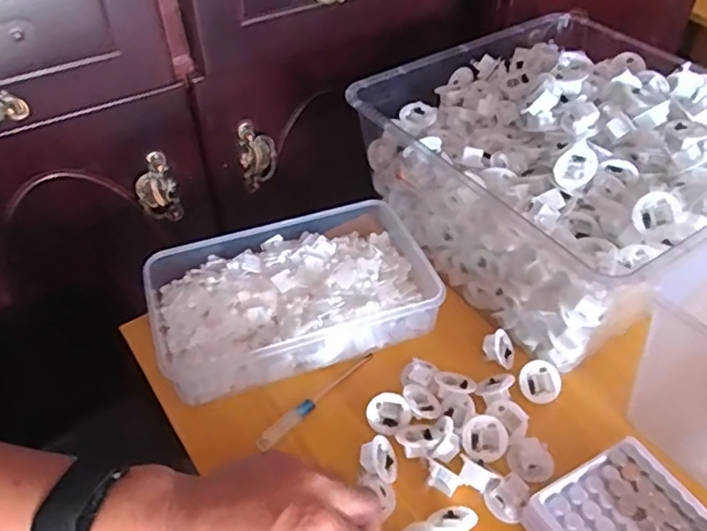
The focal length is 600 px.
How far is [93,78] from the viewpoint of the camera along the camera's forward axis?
0.52m

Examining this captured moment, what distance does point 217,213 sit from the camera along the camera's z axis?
679 millimetres

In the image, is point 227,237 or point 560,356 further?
point 227,237

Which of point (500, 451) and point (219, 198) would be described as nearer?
point (500, 451)

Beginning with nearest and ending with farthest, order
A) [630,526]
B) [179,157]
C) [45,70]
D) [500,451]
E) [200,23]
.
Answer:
1. [630,526]
2. [500,451]
3. [45,70]
4. [200,23]
5. [179,157]

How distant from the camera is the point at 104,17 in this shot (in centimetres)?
49.6

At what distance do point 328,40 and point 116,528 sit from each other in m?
0.48

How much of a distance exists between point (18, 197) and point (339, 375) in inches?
13.52

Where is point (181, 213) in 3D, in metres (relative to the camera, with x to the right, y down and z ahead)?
(-0.188, -0.057, 0.655)

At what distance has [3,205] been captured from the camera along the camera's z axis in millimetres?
556

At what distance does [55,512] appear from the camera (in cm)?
30.9

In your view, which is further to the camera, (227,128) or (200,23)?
(227,128)

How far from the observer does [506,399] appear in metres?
0.46

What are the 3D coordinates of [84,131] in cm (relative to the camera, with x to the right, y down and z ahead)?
(-24.8, -12.3, 55.4)

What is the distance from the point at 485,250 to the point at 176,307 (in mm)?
265

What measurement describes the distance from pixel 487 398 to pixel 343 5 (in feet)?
1.28

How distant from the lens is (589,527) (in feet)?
1.24

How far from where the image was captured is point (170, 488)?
13.41 inches

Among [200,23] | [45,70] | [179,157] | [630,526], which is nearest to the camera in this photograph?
[630,526]

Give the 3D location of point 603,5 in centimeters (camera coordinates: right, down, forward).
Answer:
(29.7, -30.9, 71.5)

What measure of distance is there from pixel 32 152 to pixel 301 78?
0.875ft

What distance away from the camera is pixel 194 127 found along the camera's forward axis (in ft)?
2.01

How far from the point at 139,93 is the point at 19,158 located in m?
0.12
